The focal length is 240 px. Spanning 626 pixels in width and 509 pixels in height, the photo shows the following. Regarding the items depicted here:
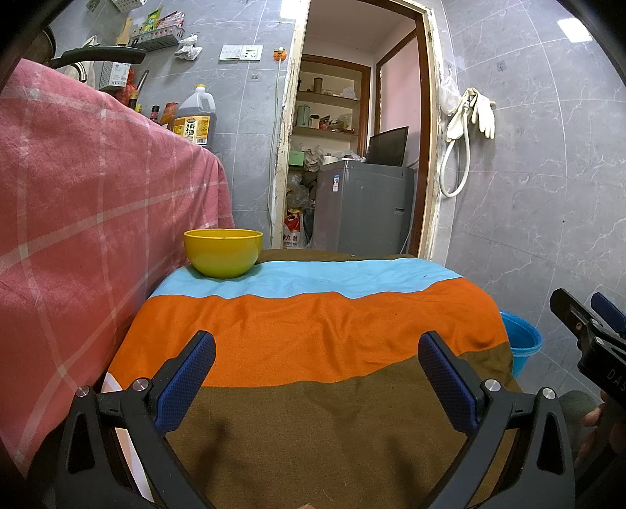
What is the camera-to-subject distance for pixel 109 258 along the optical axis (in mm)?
179

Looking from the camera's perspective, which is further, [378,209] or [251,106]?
[378,209]

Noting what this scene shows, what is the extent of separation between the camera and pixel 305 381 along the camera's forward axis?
0.17m

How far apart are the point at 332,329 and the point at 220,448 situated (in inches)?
6.04

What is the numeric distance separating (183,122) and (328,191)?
1.04 m

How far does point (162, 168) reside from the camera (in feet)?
0.91

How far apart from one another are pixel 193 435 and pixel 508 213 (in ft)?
3.45

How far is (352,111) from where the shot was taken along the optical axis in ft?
6.57

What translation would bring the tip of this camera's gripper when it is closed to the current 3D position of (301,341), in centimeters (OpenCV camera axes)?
(-1.1, 3.7, 8.4)

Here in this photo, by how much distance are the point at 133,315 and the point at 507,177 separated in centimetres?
114.8

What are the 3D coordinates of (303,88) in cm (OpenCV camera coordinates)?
(-9.6, -164.7, 181.3)

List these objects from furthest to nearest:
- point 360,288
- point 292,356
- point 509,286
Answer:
point 509,286, point 360,288, point 292,356

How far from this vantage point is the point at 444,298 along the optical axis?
303 mm

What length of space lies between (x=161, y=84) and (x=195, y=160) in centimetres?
64.1

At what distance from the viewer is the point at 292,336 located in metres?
0.22

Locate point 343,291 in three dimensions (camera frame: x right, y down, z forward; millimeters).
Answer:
(43, 40, 344)

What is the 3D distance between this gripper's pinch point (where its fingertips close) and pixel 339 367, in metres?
0.08

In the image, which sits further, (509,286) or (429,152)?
(429,152)

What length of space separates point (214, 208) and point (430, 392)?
61.5cm

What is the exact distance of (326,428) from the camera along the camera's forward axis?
0.427 ft

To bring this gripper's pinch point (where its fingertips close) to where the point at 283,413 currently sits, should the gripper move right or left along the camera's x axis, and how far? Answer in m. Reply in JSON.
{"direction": "left", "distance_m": 0.020}

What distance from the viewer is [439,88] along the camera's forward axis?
0.79 m

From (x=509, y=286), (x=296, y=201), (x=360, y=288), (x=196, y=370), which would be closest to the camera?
(x=196, y=370)

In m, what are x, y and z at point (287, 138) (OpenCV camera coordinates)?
(-0.100, -0.478, 0.820)

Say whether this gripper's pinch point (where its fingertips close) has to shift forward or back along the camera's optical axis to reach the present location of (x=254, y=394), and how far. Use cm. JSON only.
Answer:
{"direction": "forward", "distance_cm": 2.1}

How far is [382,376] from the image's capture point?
0.18m

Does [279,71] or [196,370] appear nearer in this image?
[196,370]
